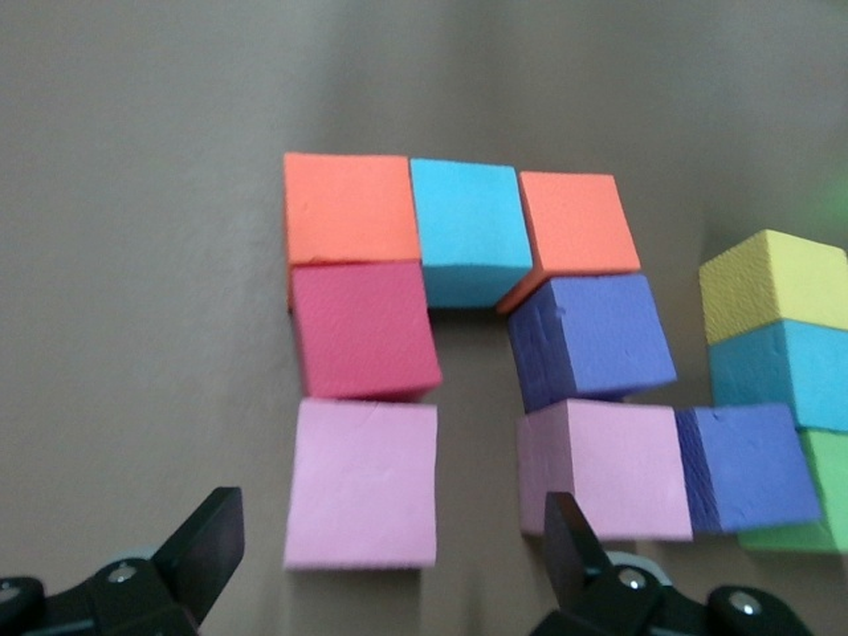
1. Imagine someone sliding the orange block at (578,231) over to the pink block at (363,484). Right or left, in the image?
left
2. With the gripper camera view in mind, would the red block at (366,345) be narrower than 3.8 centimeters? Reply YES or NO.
NO
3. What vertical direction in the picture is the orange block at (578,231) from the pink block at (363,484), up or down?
up
